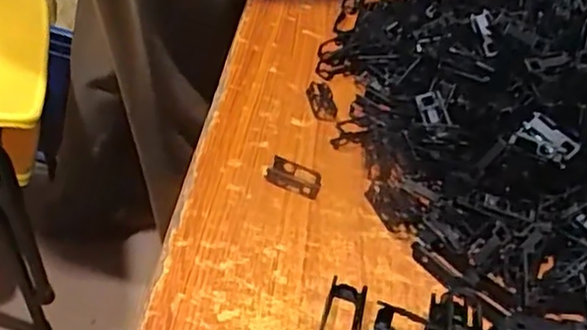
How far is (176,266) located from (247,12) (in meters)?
0.34

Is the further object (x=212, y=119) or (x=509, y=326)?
(x=212, y=119)

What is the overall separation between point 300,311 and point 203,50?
0.44 metres

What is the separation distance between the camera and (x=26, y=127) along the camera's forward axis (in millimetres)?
758

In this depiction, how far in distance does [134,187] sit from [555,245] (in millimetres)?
729

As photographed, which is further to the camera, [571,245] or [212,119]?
[212,119]

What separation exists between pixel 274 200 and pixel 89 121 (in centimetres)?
63.1

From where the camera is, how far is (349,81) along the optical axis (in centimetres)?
60.6

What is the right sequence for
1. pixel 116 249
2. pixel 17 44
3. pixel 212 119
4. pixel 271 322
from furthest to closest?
1. pixel 116 249
2. pixel 17 44
3. pixel 212 119
4. pixel 271 322

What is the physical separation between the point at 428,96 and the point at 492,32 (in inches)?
3.16

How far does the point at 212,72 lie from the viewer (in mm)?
787

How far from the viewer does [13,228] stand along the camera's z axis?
80.5 centimetres

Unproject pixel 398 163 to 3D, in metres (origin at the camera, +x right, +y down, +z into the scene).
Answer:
(0.081, -0.001, 0.518)

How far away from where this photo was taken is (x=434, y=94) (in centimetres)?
53.1

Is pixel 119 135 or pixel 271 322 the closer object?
pixel 271 322

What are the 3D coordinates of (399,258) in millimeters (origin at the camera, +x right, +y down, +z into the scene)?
(72, 64, 453)

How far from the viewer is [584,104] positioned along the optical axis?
0.51m

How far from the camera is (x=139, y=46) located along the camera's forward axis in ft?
2.41

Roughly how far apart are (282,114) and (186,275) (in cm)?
19.7

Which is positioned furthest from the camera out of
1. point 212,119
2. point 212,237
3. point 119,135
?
point 119,135

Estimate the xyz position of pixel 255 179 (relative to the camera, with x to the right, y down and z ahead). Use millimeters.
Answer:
(-29, 11, 481)

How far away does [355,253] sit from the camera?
0.45m

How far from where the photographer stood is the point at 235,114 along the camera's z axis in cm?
53.3
